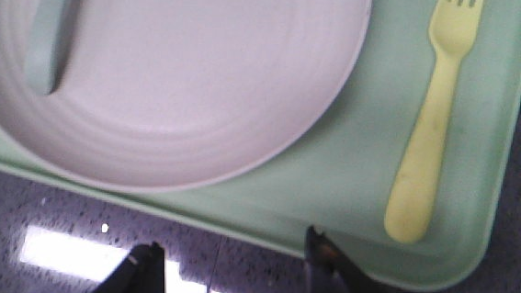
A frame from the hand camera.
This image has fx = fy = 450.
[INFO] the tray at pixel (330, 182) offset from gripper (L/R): right 2 in
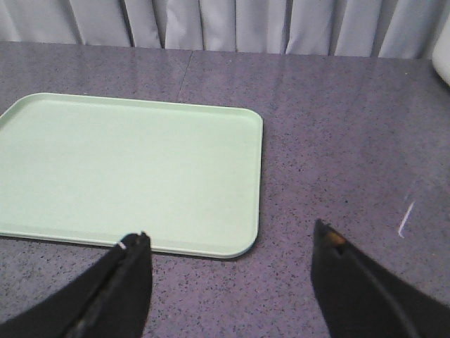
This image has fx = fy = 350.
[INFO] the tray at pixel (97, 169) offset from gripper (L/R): left 6 in
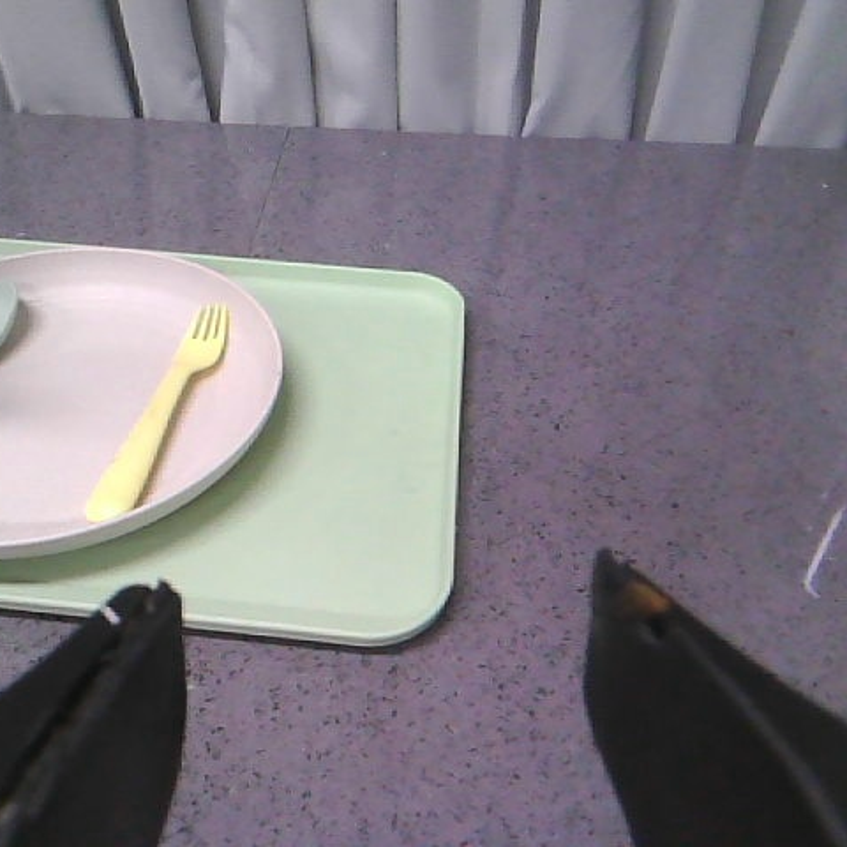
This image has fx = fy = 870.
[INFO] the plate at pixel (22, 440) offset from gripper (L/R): left 7 in
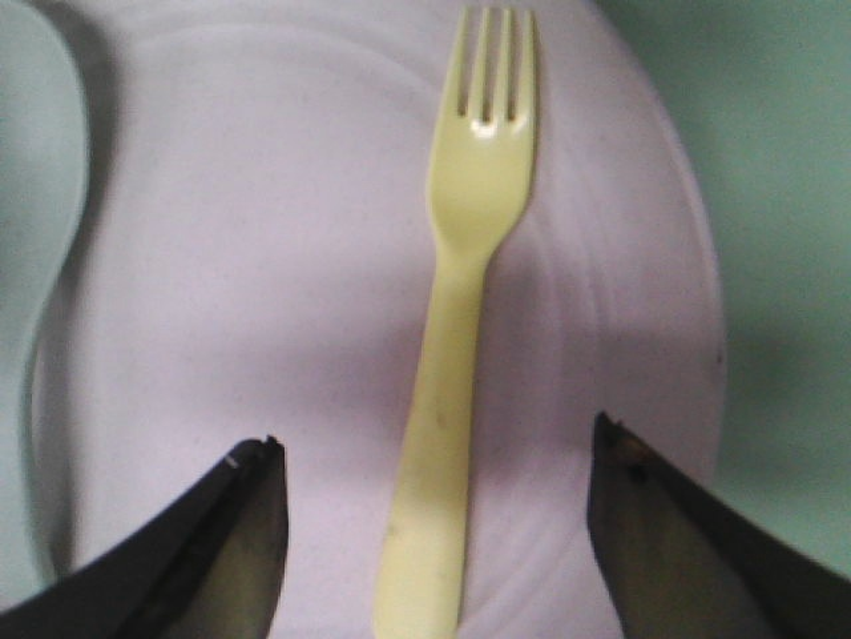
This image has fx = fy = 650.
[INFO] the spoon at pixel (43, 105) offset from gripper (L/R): left 4 in
